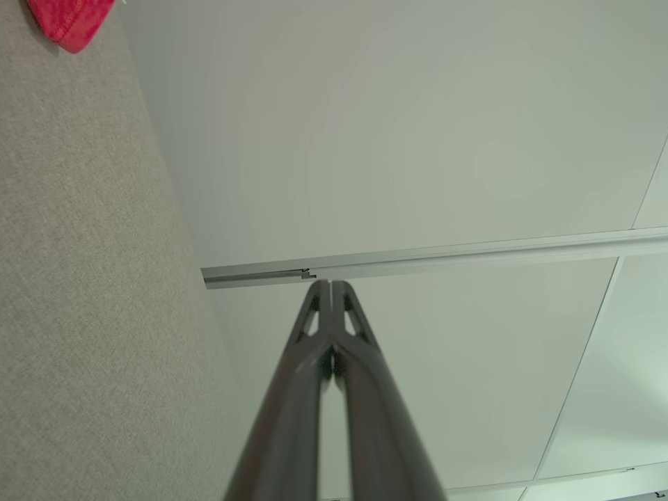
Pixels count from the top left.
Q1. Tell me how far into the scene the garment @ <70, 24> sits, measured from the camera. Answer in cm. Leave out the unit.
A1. 20.3

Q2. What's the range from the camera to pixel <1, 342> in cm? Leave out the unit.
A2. 15.3

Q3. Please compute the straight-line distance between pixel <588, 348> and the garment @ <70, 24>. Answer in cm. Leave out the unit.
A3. 122.7

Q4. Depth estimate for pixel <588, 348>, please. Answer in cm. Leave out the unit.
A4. 94.0

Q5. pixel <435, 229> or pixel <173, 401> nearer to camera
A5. pixel <173, 401>

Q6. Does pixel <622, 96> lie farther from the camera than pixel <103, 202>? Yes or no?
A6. Yes.

